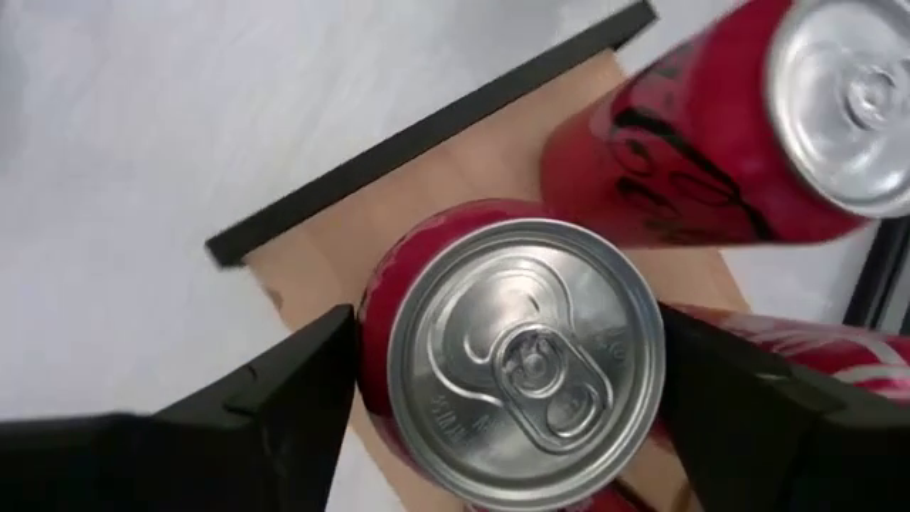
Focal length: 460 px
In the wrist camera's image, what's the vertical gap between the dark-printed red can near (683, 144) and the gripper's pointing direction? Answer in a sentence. In the end effector frame, the vertical misalignment between the approach axis and the dark-printed red can near (683, 144) is 1.6 inches up.
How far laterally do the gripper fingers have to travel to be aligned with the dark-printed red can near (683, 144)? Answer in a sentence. Compared with the fingertips, the dark-printed red can near (683, 144) sits off to the side by 2.0 inches right.
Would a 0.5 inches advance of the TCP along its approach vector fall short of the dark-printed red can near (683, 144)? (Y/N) Y.
